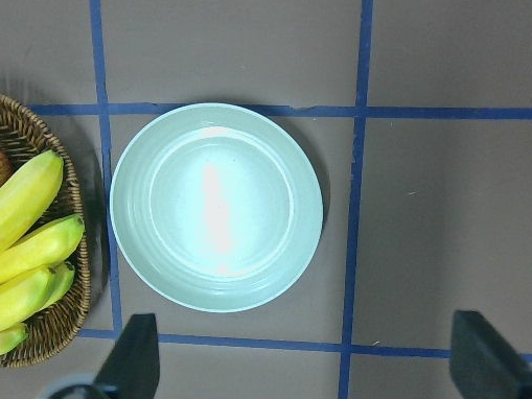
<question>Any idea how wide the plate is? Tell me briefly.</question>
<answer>Probably around 7.7 inches.</answer>
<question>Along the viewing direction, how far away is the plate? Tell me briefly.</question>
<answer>Approximately 18.3 inches.</answer>
